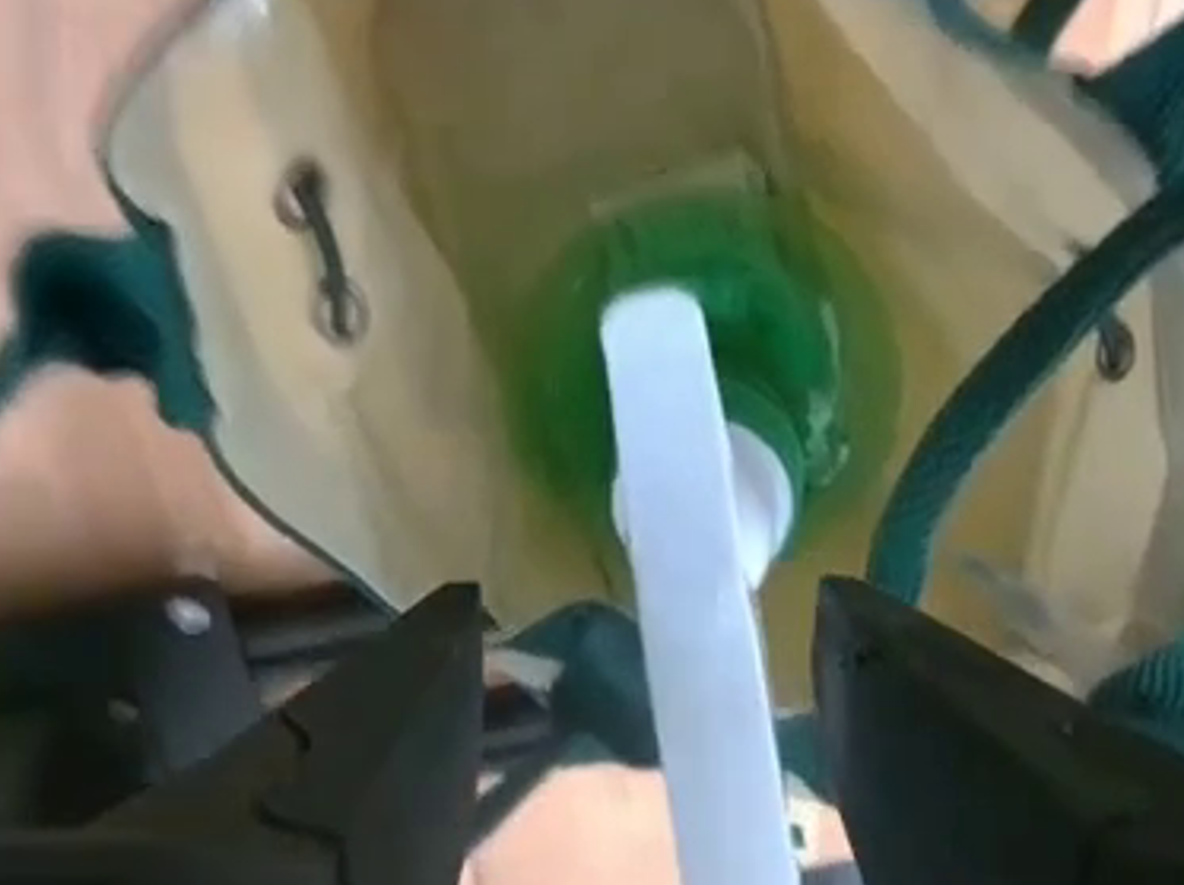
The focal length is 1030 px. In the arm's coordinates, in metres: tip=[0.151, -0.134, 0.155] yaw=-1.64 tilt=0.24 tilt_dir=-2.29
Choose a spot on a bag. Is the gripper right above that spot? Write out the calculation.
Bag: at (477, 45)
Where the gripper would land: (609, 516)
Gap right in the picture ≈ 0.003 m
Gap up in the picture ≈ 0.035 m
Picture right, in the arm's axes = (cos(yaw), sin(yaw)) = (cos(-1.64), sin(-1.64)) = (-0.069, -0.998)
Picture up, in the arm's axes = (-sin(yaw), cos(yaw)) = (0.998, -0.069)
Move = gap right * picture right + gap up * picture up = 0.003 * (-0.069, -0.998) + 0.035 * (0.998, -0.069) = (0.035, -0.005) m
New position = tip + move = (0.151, -0.134) + (0.035, -0.005) = (0.186, -0.139) m
Distance to move = sqrt(0.035^2 + (-0.005)^2) = 0.035 m
Lined up (within 0.02 m)? 0.035 >= 0.02, so no
